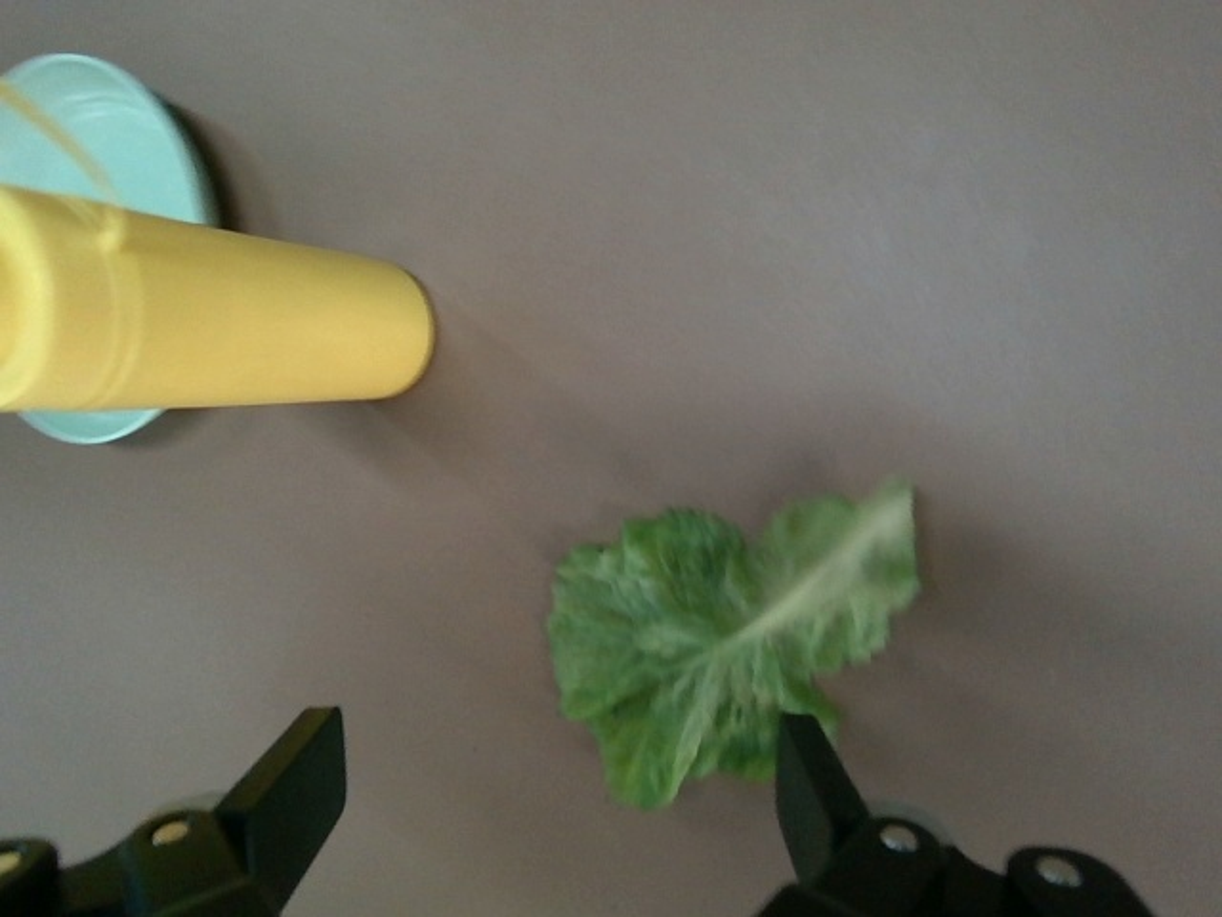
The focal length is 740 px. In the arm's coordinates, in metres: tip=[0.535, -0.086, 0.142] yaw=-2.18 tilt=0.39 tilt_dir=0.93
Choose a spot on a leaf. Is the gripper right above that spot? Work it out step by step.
Leaf: pixel (694, 635)
Going straight down, the gripper lands at: (716, 579)
Error right in the picture ≈ -0.007 m
Error up in the picture ≈ -0.020 m
Picture right, in the arm's axes = (cos(yaw), sin(yaw)) = (cos(-2.18), sin(-2.18)) = (-0.572, -0.820)
Picture up, in the arm's axes = (-sin(yaw), cos(yaw)) = (0.820, -0.572)
Move = error right * picture right + error up * picture up = -0.007 * (-0.572, -0.820) + (-0.020) * (0.820, -0.572) = (-0.012, 0.017) m
Goal = tip + move = (0.535, -0.086) + (-0.012, 0.017) = (0.523, -0.069) m
Length of the move = sqrt((-0.012)^2 + 0.017^2) = 0.021 m
Lined up (within 0.02 m)? 0.021 >= 0.02, so no
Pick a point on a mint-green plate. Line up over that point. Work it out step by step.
Mint-green plate: pixel (96, 100)
Going straight down, the gripper lands at: (716, 579)
Error right in the picture ≈ -0.328 m
Error up in the picture ≈ 0.227 m
Picture right, in the arm's axes = (cos(yaw), sin(yaw)) = (cos(-2.18), sin(-2.18)) = (-0.572, -0.820)
Picture up, in the arm's axes = (-sin(yaw), cos(yaw)) = (0.820, -0.572)
Move = error right * picture right + error up * picture up = -0.328 * (-0.572, -0.820) + 0.227 * (0.820, -0.572) = (0.374, 0.139) m
Goal = tip + move = (0.535, -0.086) + (0.374, 0.139) = (0.909, 0.053) m
Length of the move = sqrt(0.374^2 + 0.139^2) = 0.399 m
Lined up already (within 0.02 m)? 0.399 >= 0.02, so no
